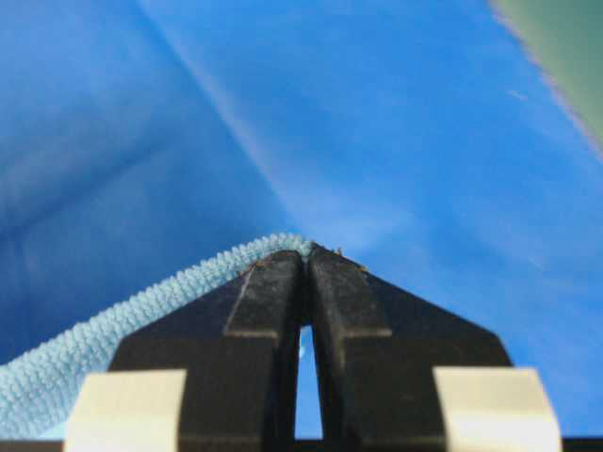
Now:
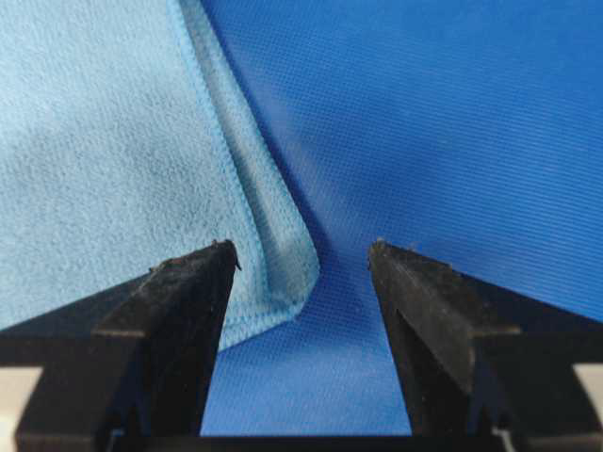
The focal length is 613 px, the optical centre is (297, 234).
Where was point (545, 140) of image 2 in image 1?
[363, 101]
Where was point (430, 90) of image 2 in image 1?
[287, 76]
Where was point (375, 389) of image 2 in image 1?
hidden
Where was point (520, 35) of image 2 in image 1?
[340, 37]
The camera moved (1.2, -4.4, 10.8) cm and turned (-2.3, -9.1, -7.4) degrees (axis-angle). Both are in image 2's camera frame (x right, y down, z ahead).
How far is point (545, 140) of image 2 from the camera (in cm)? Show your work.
Same point in image 1: (363, 101)
Lens distortion: small
With the camera's turn undone = (363, 101) rotated by (2.3, 9.1, 7.4) degrees = (484, 87)
Disparity in x = 484 - 545 = -61 px
Pixels from centre = 484 - 297 = 187 px
Depth = (focal length * move right - pixels from centre * move ahead) / disparity = (613 * 1.2 - 187 * 10.8) / (-61) = (735.6 - 2019.6) / (-61) = -1284 / (-61) = 21.0 cm
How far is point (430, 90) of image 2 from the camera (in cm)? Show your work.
Same point in image 1: (287, 76)
Lens distortion: small
With the camera's turn undone = (287, 76) rotated by (2.3, 9.1, 7.4) degrees = (408, 54)
Disparity in y = 54 - 90 = -36 px
Pixels from centre = 54 - 234 = -180 px
Depth = (focal length * move down - pixels from centre * move ahead) / disparity = (613 * (-4.4) - (-180) * 10.8) / (-36) = (-2697.2 - (-1944)) / (-36) = -753.2 / (-36) = 20.9 cm
